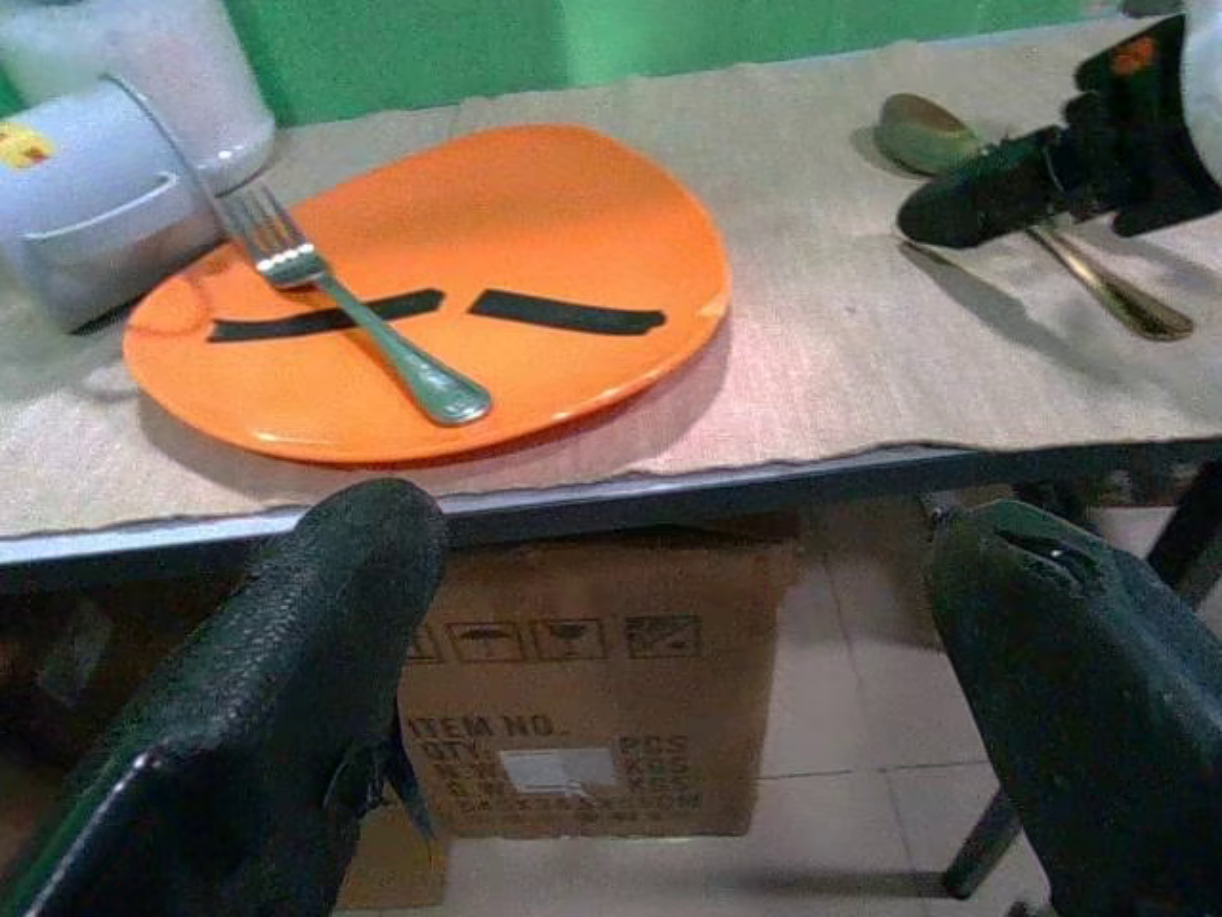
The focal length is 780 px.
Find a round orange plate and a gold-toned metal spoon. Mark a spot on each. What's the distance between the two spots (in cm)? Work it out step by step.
Round orange plate: pixel (548, 220), depth ≈ 33.8 cm
Gold-toned metal spoon: pixel (919, 134), depth ≈ 35.8 cm
Gap across the image ≈ 17.6 cm
Depth gap = 35.8 − 33.8 = 2.0 cm
Total distance = √(gap across the image² + depth gap²) = √(17.6² + 2.0²) = 17.7 cm
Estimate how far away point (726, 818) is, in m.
0.764
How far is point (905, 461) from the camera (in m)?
0.246
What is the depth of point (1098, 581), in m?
0.074
